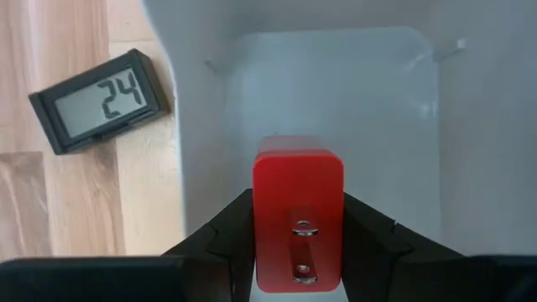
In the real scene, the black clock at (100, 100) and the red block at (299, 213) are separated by 12.7 cm, point to point.
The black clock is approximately 3.7 cm in width.
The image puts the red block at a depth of 8.7 cm.
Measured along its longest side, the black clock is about 6.5 cm.
